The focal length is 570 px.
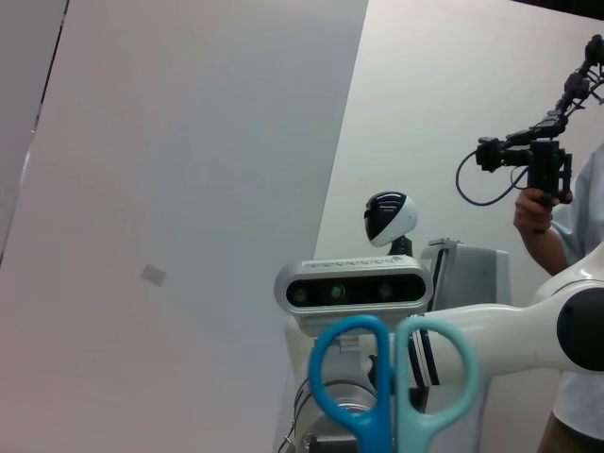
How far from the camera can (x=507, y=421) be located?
8.696 ft

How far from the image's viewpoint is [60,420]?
0.745 metres

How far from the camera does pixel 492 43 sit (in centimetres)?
268.9

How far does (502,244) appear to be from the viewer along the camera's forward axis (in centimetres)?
262.3

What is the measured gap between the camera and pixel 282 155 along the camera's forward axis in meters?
0.774

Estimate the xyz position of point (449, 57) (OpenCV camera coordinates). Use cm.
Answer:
(70.8, -79.4, 266.7)

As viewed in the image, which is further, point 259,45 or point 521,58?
point 521,58

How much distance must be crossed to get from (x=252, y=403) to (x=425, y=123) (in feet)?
6.952

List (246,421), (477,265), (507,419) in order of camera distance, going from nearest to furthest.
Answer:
(246,421), (477,265), (507,419)

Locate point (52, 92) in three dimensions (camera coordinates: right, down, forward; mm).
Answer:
(-322, -180, 767)

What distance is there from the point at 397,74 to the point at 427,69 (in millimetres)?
142

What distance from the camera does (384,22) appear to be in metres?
2.659

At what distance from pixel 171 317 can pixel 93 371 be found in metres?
0.119

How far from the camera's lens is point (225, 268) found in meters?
0.764

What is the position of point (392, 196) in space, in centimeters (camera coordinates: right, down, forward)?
(34.6, -11.7, 206.7)

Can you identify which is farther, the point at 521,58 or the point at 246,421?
the point at 521,58

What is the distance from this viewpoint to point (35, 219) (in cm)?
75.9

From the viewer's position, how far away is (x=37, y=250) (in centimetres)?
75.7

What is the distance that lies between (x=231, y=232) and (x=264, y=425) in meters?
0.255

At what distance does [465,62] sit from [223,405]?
2.334 m

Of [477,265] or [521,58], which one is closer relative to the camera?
[477,265]

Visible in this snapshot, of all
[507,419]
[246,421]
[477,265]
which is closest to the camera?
[246,421]

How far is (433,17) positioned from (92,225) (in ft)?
7.640
